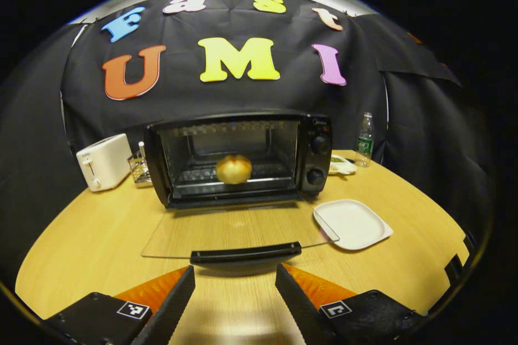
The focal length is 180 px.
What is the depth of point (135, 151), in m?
0.654
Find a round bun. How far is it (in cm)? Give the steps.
Position in the image: (233, 167)
Edges: (216, 169), (251, 169)
Apparent size = 251 - 216 = 35 px
Real size: about 6.4 cm
Depth = focal length * real size / apparent size = 180 * 6.4 / 35 = 32.9 cm
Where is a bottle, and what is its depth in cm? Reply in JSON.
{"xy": [366, 127], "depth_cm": 43.0}
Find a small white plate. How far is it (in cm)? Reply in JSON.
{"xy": [346, 217], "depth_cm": 28.0}
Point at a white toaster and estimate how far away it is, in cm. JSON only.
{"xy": [102, 157], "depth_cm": 39.3}
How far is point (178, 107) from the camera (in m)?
0.595
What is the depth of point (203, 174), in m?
0.380
